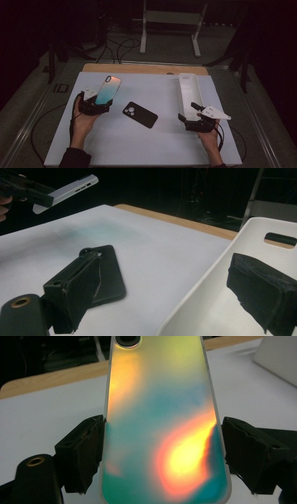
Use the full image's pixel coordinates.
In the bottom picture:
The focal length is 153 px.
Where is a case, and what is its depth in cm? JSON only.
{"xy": [161, 416], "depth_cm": 9.1}
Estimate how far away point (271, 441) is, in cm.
6.0
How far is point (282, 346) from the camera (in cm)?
31.3
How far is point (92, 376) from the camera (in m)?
0.36
